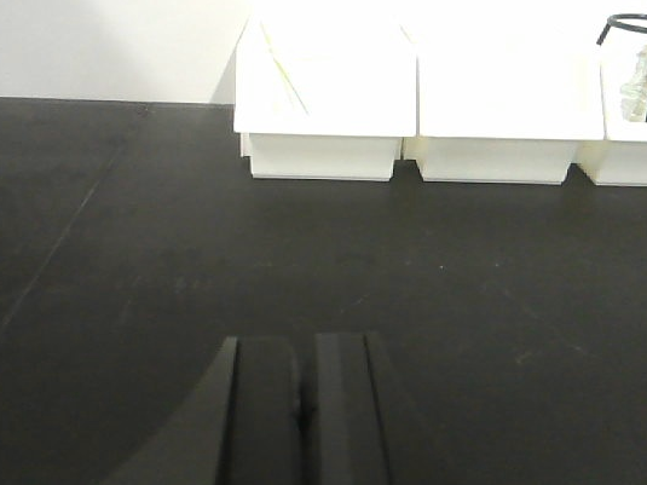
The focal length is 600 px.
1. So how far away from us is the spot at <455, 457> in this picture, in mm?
About 293mm from the camera.
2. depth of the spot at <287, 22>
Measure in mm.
Looks like 642mm.
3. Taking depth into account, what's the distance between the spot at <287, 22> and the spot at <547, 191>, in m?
Around 0.323m, point to point.
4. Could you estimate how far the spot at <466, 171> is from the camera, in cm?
Approximately 54.6cm.
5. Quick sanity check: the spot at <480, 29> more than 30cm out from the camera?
Yes
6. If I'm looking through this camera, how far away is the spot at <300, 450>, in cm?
The camera is 8.4cm from the spot at <300, 450>.
